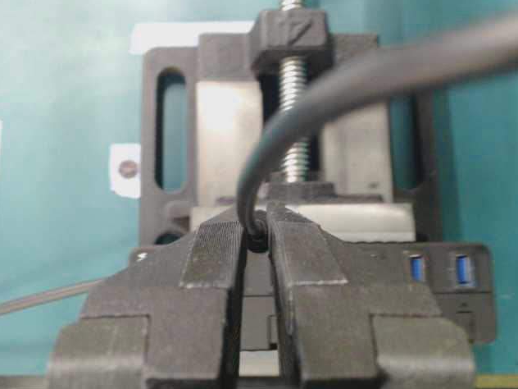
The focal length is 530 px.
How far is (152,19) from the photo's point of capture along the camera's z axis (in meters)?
0.305

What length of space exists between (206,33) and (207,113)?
0.149 ft

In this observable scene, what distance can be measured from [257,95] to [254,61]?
0.67 inches

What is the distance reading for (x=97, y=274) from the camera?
0.280 metres

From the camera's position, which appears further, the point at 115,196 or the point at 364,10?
the point at 364,10

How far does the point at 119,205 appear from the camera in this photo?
0.286m

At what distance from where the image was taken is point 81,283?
0.238 m

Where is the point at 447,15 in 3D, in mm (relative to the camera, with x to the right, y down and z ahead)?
(111, -106, 315)

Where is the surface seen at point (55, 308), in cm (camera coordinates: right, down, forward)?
(-10.6, 5.9, 27.6)

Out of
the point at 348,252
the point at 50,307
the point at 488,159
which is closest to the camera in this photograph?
the point at 348,252

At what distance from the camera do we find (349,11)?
31.3cm

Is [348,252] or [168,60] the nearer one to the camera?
[348,252]

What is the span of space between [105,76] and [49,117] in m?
0.038

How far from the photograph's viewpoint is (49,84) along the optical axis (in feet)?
0.971

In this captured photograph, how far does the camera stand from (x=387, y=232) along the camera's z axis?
0.779 feet

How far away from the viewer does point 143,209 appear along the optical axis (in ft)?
0.910

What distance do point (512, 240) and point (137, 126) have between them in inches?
8.55
